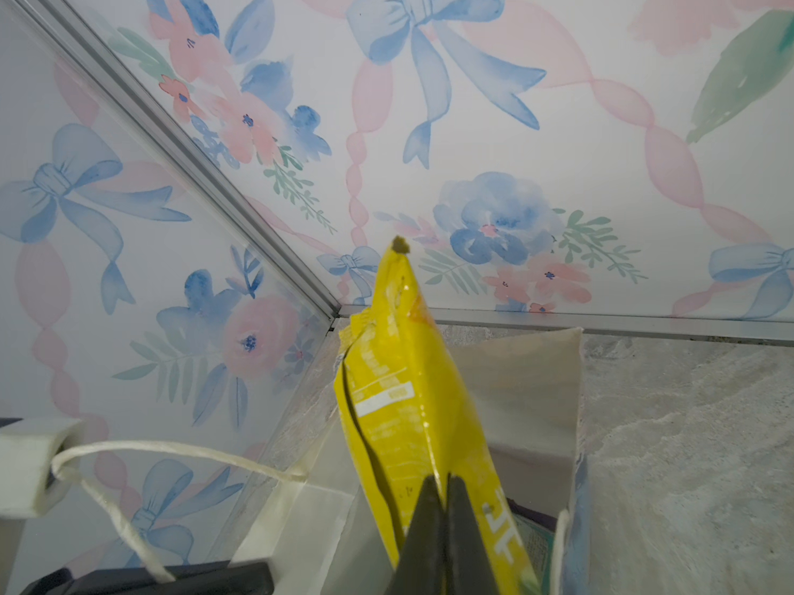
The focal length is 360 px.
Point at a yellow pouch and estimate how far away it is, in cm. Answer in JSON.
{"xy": [413, 431], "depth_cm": 9.3}
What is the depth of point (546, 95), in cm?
31.3
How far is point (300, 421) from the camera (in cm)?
56.9
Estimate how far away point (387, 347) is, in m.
0.098
